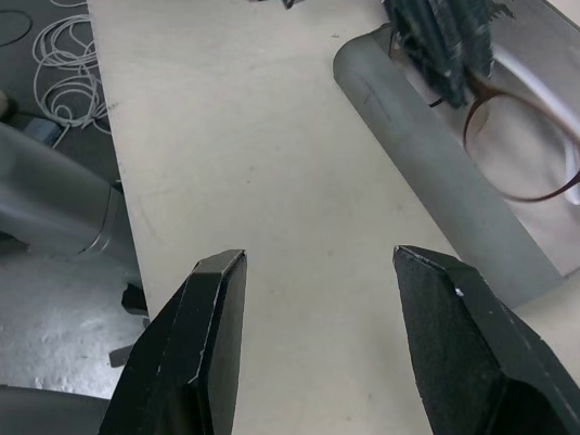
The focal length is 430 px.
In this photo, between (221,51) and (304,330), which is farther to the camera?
(221,51)

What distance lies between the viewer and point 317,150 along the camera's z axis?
21.5cm

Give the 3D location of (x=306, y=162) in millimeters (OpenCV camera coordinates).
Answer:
(8, -27, 212)

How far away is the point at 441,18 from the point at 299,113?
78 millimetres

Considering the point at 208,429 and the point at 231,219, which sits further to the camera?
the point at 231,219

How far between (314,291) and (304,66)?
0.12 meters

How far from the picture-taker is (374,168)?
0.694 ft

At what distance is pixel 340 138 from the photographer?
0.22m

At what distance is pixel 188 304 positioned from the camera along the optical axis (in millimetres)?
72

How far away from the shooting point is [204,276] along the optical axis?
7.9cm

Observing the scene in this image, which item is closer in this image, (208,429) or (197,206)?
(208,429)

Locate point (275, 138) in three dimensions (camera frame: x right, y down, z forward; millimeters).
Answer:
(-7, -40, 218)

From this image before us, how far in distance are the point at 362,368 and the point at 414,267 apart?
0.09 metres

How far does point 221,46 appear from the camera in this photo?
242mm

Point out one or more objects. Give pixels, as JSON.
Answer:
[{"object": "floor", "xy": [72, 79]}]

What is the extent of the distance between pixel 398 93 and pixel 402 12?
34 mm

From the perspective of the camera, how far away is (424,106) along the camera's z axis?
19.8 cm

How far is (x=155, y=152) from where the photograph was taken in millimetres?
216
